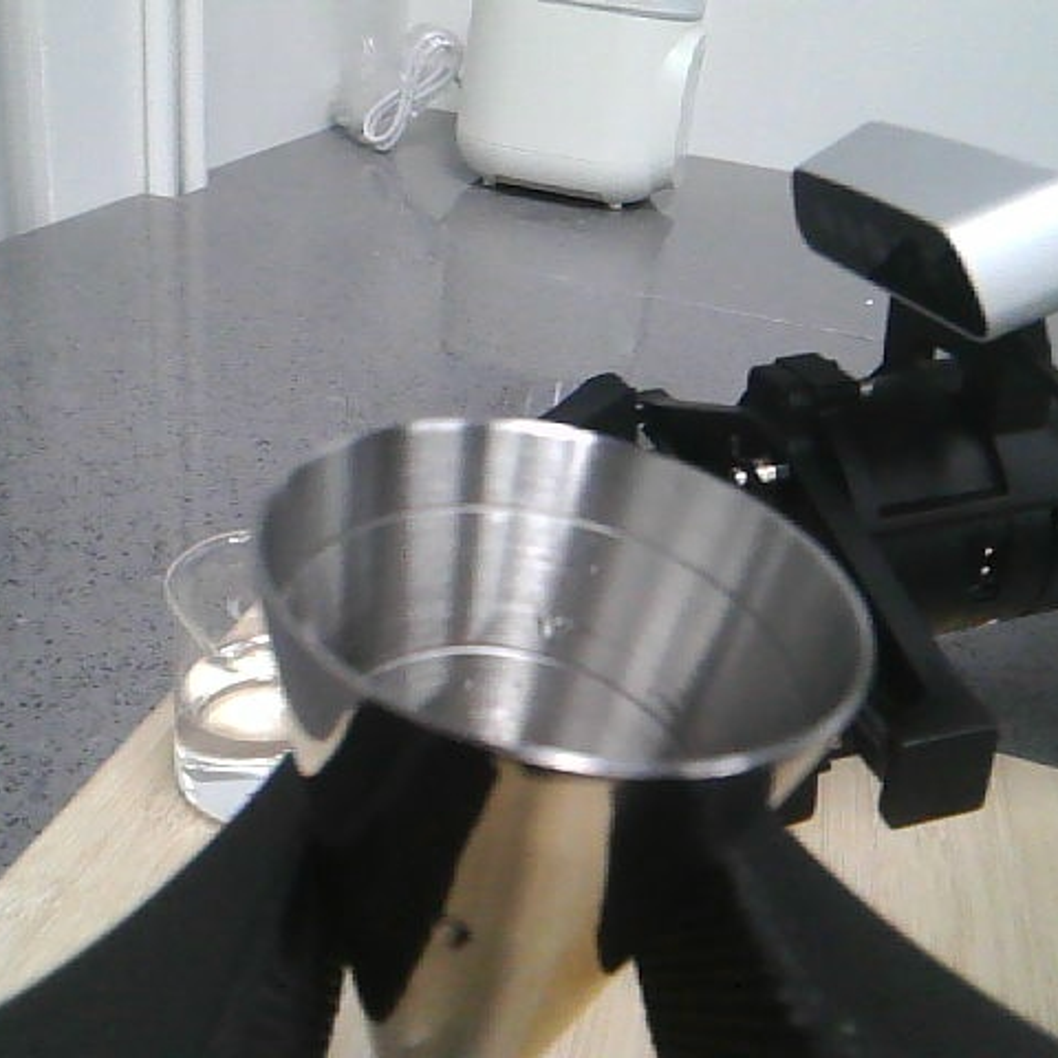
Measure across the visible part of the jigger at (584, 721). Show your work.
True size ≈ 4.6 cm
Endpoints: (534, 422), (625, 959)
Size in pixels = √((625 − 534)² + (959 − 422)²) = 545 px
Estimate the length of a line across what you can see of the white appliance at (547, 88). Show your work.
True size ≈ 20.1 cm
Endpoints: (464, 79), (690, 106)
Size in pixels = √((690 − 464)² + (106 − 79)²) = 228 px
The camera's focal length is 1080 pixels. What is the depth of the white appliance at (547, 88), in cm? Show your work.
Depth = focal length × true size / size in pixels = 1080 × 20.1 / 228 = 95.2 cm
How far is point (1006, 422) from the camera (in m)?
0.241
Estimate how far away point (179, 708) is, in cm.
27.8
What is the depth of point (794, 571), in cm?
9.2
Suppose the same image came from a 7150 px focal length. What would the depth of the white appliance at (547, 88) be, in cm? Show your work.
Depth = focal length × true size / size in pixels = 7150 × 20.1 / 228 = 630.3 cm
